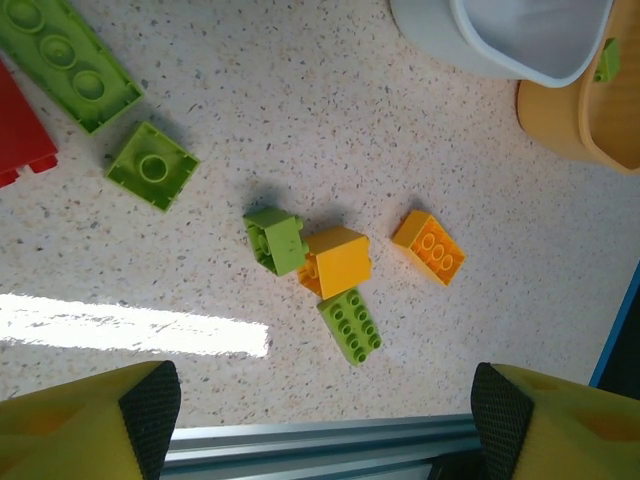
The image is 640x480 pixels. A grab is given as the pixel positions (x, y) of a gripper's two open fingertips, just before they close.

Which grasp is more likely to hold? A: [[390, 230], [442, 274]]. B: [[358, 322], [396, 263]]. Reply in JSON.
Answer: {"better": "A", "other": "misses"}

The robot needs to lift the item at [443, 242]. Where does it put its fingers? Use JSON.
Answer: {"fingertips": [[404, 275], [440, 220]]}

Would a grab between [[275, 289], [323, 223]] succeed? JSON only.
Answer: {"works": false, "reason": "slips"}

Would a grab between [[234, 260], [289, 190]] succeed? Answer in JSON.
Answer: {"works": true}

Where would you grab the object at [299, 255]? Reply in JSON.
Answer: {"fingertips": [[220, 254], [316, 208]]}

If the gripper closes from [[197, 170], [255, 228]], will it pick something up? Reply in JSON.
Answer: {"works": false, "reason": "finger_hits_object"}

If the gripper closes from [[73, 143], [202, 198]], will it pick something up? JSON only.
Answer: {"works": true}

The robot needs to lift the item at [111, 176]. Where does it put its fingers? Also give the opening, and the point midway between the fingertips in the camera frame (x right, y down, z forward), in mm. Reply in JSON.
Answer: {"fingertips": [[96, 131], [194, 194]], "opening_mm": 54, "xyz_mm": [-86, -37, 195]}

